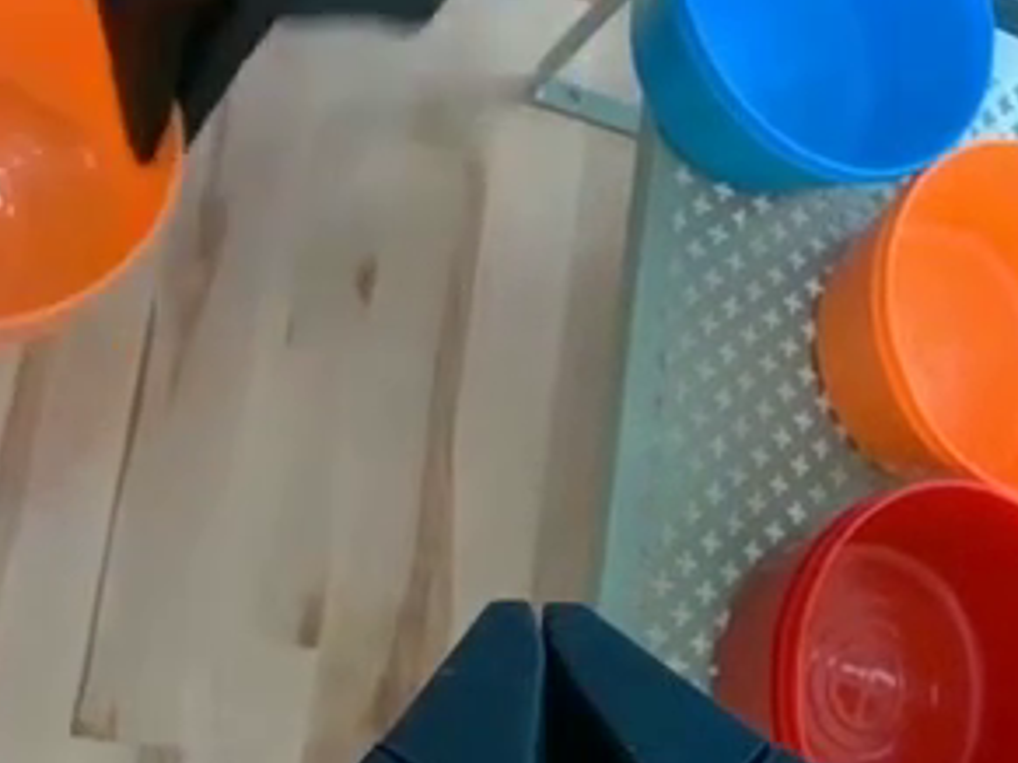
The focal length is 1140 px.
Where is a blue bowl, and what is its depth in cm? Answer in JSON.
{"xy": [816, 26], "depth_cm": 39.4}
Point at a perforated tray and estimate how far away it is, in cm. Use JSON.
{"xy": [736, 460], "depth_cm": 37.7}
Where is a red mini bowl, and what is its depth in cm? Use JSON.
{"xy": [918, 649], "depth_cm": 37.5}
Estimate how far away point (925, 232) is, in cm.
39.8
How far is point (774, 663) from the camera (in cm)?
32.4
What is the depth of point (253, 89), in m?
0.48
